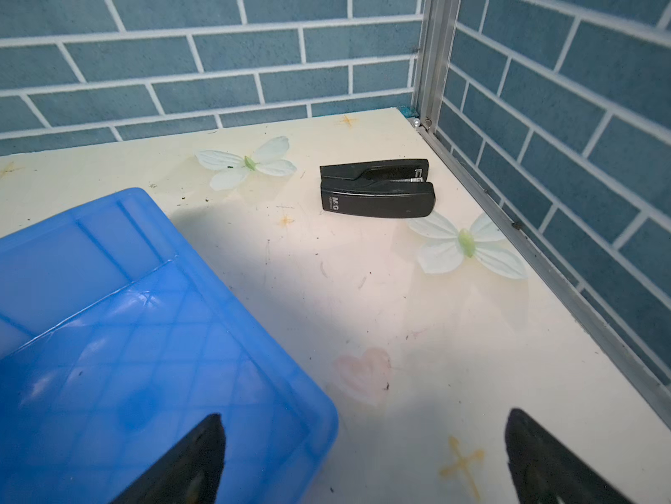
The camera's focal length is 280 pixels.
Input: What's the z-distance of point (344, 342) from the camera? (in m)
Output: About 0.184 m from the camera.
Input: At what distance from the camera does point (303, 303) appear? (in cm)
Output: Depth: 20.4 cm.
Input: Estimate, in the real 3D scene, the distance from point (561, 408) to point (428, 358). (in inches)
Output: Estimated: 3.0 in.
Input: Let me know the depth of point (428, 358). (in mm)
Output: Close to 174 mm.
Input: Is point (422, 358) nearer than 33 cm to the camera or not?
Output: Yes
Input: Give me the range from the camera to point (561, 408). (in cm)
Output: It's about 15.1 cm away.
